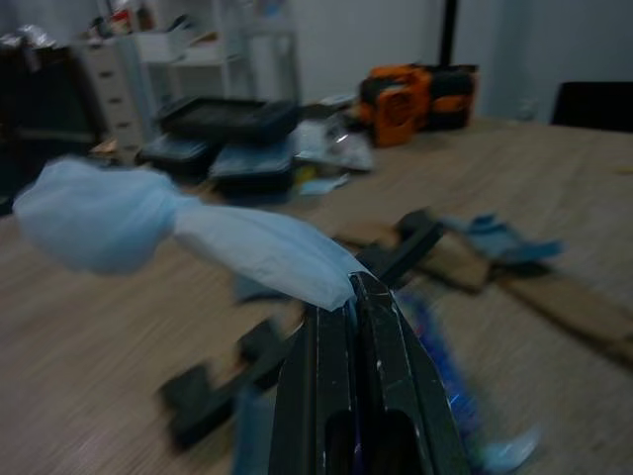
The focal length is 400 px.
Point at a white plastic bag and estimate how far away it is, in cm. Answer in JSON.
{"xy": [102, 222], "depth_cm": 11.3}
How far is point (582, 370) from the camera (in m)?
0.254
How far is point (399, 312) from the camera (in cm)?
8.3
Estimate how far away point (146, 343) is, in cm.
29.6
